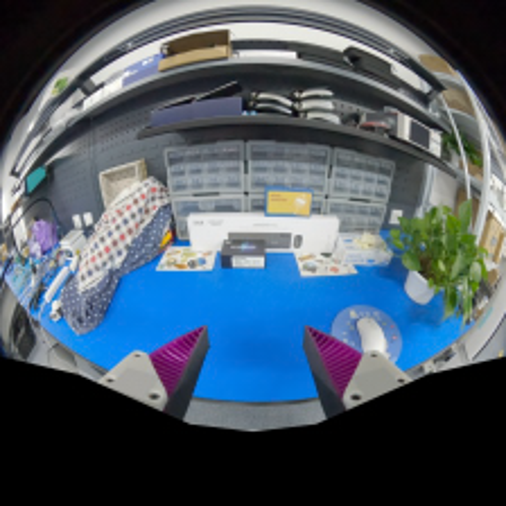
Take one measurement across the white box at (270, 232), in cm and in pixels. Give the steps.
True size ≈ 53.3 cm
Edges: (188, 230), (337, 234)
Apparent size = √((337 - 188)² + (234 - 230)²) = 149 px
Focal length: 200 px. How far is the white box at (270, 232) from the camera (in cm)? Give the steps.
Distance from the camera = focal length × true size / apparent size = 200 × 53.3 / 149 = 71.5 cm
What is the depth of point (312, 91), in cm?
42.1
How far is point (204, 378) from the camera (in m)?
0.339
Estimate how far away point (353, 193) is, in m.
0.641
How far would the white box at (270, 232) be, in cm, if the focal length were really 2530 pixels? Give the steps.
Distance from the camera = focal length × true size / apparent size = 2530 × 53.3 / 149 = 905.0 cm
